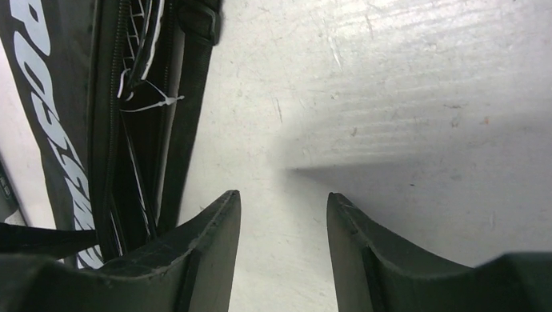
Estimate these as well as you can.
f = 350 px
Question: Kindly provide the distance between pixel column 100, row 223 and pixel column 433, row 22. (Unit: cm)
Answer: 22.3 centimetres

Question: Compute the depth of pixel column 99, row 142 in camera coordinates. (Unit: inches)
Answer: 7.7 inches

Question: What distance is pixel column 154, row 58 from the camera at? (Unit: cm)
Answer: 16.8 centimetres

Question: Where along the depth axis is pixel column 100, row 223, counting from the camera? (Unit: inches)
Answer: 9.1 inches

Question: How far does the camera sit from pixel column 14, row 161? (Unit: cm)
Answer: 43.0 centimetres

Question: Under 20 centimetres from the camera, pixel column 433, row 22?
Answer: yes

